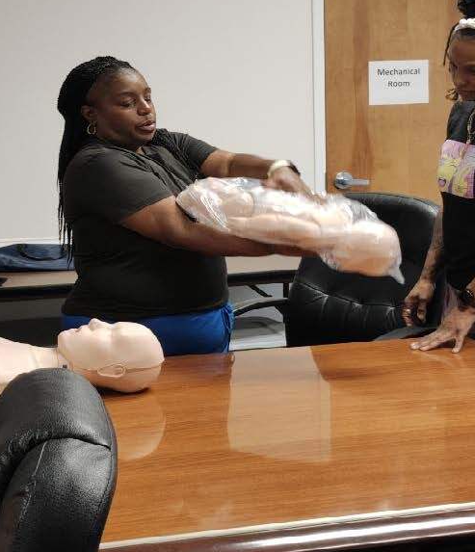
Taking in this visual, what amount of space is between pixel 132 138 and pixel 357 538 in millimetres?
1229

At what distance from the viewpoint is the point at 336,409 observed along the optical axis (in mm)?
2020

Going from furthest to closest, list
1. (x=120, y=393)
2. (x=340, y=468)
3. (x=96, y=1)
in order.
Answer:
(x=96, y=1), (x=120, y=393), (x=340, y=468)

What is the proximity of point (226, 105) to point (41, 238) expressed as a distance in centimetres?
112

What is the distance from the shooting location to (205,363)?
2.34 m

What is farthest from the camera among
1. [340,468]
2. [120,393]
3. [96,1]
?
[96,1]

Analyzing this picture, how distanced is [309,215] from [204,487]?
2.18 feet

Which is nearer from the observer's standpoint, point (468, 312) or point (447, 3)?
point (468, 312)

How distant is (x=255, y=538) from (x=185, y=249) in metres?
0.94

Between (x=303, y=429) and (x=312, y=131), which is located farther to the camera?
(x=312, y=131)

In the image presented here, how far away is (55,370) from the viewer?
44.4 inches

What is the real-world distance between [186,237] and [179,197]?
9 cm

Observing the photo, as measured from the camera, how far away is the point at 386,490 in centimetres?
162

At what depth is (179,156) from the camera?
2.67 metres

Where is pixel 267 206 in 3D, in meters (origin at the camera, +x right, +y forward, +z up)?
(0.06, 2.07, 0.15)

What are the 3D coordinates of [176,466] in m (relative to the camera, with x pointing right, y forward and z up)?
(-0.11, 1.72, -0.33)

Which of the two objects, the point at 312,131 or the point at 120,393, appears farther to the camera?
the point at 312,131

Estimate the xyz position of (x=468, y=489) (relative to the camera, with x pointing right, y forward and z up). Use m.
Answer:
(0.37, 1.62, -0.35)

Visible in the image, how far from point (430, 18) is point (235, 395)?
11.3 feet

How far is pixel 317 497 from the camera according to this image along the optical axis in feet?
5.23

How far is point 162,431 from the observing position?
1.90 meters

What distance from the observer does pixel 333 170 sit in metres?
4.96

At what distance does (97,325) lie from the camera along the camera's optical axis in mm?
2066
